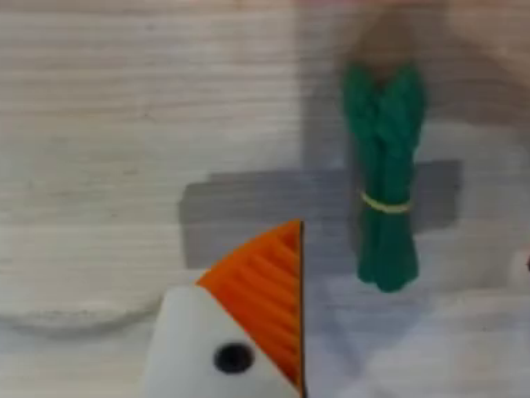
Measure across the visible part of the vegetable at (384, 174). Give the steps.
True size ≈ 9.4 cm
Edges: (384, 80), (384, 292)
Apparent size = 292 - 80 = 212 px
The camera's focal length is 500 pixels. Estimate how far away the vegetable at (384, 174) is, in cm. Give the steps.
Distance from the camera = focal length · true size / apparent size = 500 · 9.4 / 212 = 22.2 cm
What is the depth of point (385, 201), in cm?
21.6
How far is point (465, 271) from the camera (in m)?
0.257
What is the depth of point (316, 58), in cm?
21.0
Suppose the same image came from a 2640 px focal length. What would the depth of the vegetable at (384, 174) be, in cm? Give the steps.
Distance from the camera = focal length · true size / apparent size = 2640 · 9.4 / 212 = 117.1 cm
